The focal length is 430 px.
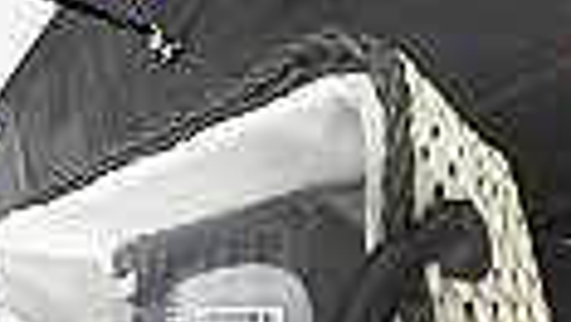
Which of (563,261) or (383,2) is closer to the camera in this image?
(563,261)

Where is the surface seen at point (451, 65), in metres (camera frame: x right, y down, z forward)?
(0.282, -0.161, 0.765)

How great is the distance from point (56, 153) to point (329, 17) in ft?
3.89

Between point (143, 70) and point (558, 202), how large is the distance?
108.2 cm

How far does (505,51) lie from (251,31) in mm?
550

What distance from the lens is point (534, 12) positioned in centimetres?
69.9

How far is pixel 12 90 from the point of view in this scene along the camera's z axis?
167.2 cm

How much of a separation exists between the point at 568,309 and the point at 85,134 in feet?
4.69

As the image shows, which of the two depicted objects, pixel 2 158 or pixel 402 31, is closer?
pixel 402 31

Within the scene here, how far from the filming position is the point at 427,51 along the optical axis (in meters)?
0.79

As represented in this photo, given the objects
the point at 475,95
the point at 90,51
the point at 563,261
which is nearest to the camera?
the point at 563,261

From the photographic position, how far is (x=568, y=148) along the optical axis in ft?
2.15

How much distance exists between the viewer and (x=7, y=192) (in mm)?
1797

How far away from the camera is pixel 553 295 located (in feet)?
1.41

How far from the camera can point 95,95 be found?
55.82 inches

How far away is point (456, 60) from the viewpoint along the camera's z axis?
2.499 ft

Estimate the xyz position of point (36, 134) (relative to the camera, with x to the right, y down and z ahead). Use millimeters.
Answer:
(-1007, -110, 1659)
